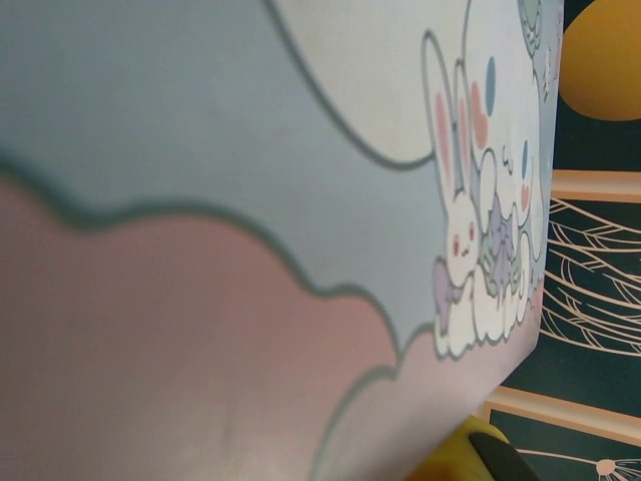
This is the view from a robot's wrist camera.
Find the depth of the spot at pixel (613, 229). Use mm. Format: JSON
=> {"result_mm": 555}
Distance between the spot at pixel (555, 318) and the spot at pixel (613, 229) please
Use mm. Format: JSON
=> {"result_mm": 151}
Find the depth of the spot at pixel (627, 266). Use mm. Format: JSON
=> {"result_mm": 553}
